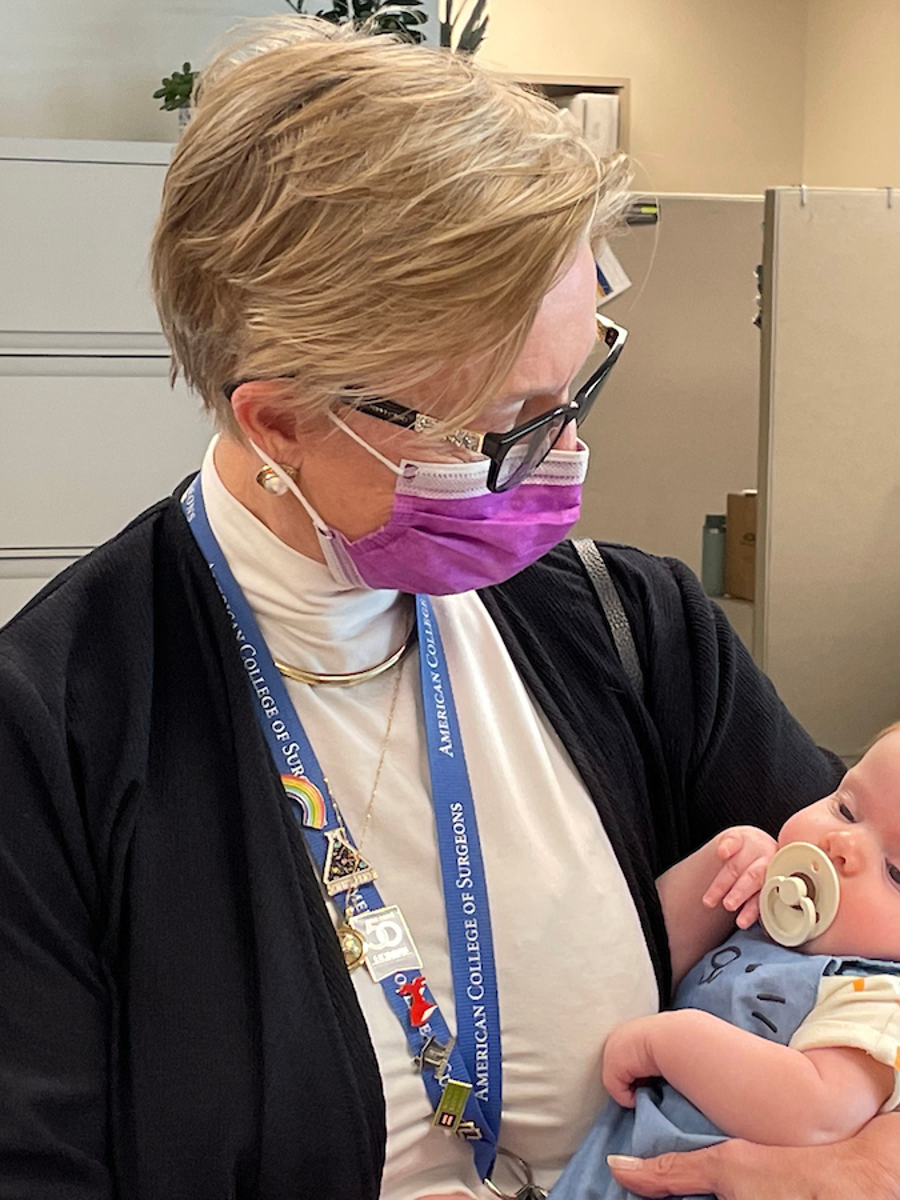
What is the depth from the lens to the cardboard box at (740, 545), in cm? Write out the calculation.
Edges: (742, 490), (738, 599)
Real span across the line of sight ≈ 32.9 cm
Span in pixels = √((742 - 738)² + (599 - 490)²) = 109 px
Focal length ≈ 1760 px
Depth = focal length × real span / span in pixels = 1760 × 32.9 / 109 = 531.2 cm
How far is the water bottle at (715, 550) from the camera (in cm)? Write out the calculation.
Edges: (715, 514), (712, 597)
Real span across the line of sight ≈ 25.4 cm
Span in pixels = √((715 - 712)² + (597 - 514)²) = 83 px
Depth = focal length × real span / span in pixels = 1760 × 25.4 / 83 = 538.6 cm
